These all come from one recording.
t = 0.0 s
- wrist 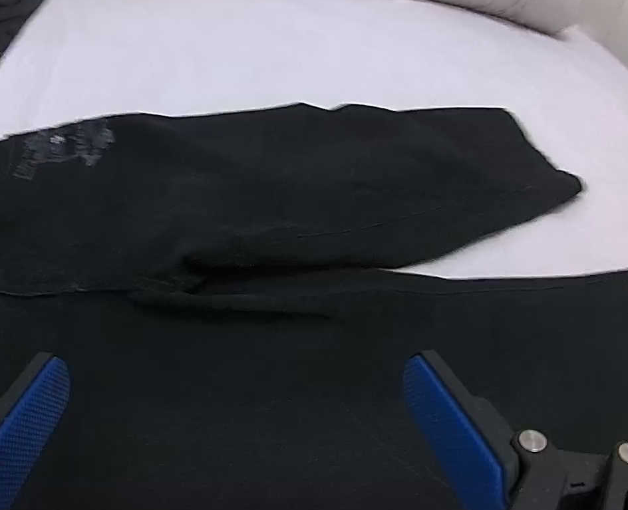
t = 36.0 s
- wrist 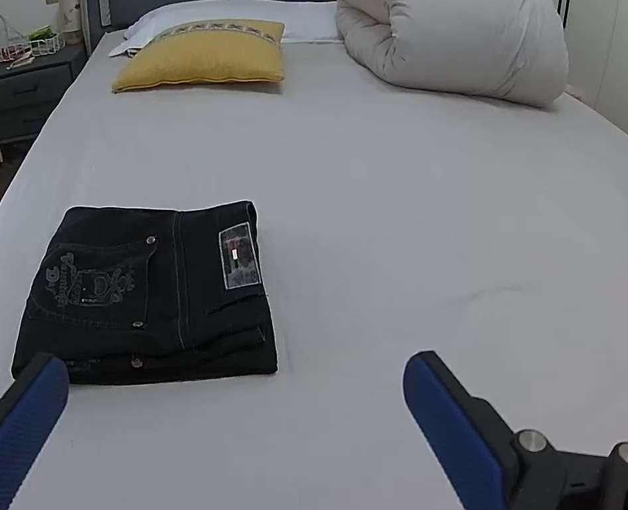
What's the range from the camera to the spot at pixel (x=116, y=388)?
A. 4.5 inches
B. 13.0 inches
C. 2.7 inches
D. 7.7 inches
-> B. 13.0 inches
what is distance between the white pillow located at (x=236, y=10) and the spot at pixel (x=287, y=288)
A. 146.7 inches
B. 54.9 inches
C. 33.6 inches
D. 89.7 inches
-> B. 54.9 inches
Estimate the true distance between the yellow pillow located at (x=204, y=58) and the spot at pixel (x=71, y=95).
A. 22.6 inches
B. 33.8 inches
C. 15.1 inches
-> C. 15.1 inches
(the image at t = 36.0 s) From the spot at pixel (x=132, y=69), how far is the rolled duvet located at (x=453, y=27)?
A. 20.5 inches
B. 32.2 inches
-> B. 32.2 inches
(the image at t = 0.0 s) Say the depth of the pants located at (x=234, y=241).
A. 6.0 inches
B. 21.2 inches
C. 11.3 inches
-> C. 11.3 inches
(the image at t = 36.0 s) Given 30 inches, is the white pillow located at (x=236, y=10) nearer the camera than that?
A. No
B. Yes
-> A. No
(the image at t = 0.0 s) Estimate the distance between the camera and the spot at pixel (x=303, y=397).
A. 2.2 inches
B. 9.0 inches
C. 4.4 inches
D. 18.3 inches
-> B. 9.0 inches
